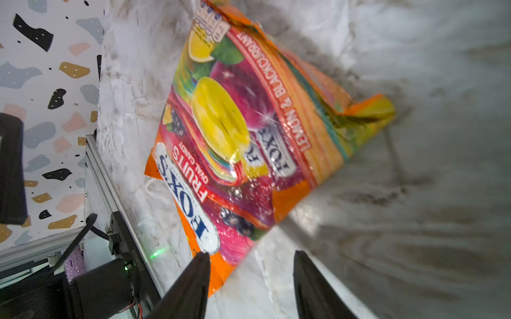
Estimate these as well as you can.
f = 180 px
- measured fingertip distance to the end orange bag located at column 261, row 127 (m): 0.065
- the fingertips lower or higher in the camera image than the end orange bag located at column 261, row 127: lower
